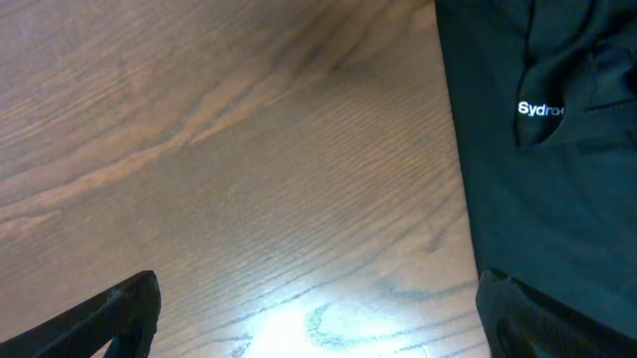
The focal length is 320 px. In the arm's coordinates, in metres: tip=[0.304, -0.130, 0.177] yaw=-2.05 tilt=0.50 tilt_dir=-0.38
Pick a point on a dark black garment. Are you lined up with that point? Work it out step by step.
Dark black garment: pixel (540, 54)
Going straight down, the gripper lands at: (327, 233)
Error right in the picture ~ 0.173 m
Error up in the picture ~ 0.147 m
Picture right, in the arm's axes = (cos(yaw), sin(yaw)) = (cos(-2.05), sin(-2.05)) = (-0.461, -0.887)
Picture up, in the arm's axes = (-sin(yaw), cos(yaw)) = (0.887, -0.461)
Move = error right * picture right + error up * picture up = 0.173 * (-0.461, -0.887) + 0.147 * (0.887, -0.461) = (0.051, -0.221) m
New position = tip + move = (0.304, -0.130) + (0.051, -0.221) = (0.355, -0.351) m
Length of the move = sqrt(0.051**2 + (-0.221)**2) = 0.227 m
Lined up (within 0.02 m)? 0.227 >= 0.02, so no
